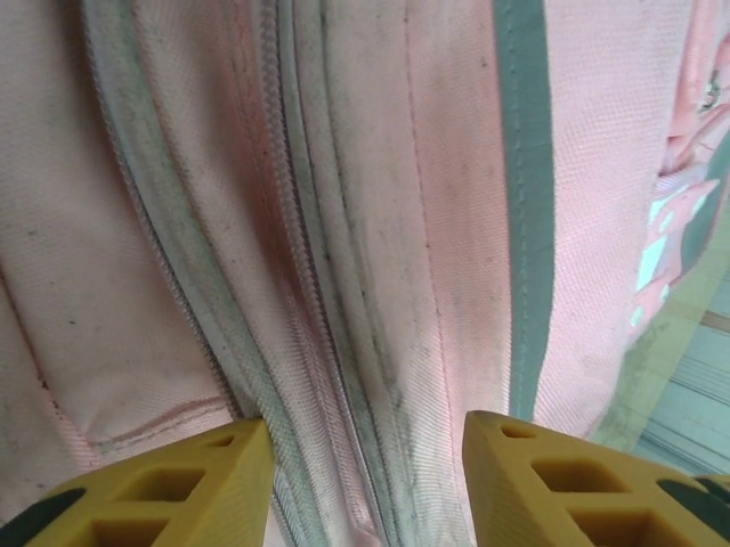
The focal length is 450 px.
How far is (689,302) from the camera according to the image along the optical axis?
619mm

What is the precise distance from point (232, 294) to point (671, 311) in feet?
2.148

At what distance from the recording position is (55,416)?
0.271 ft

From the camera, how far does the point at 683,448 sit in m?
0.684

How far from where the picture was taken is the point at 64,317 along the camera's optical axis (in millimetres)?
78

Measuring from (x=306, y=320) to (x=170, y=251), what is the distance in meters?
0.030

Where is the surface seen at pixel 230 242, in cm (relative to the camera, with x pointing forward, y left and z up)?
(7.9, 2.3, 0.6)

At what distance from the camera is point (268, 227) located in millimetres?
84

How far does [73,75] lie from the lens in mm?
69

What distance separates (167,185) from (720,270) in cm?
83.6

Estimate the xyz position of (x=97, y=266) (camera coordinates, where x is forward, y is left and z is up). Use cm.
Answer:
(7.9, 4.7, 0.1)

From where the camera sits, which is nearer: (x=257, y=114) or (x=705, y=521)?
(x=705, y=521)

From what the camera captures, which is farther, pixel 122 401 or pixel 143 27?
pixel 122 401

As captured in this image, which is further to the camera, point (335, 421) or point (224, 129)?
point (335, 421)

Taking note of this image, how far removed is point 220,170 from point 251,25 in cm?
2.3

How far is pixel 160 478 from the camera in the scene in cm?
7.3

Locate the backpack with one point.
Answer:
(376, 205)

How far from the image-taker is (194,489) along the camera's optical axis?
65 mm
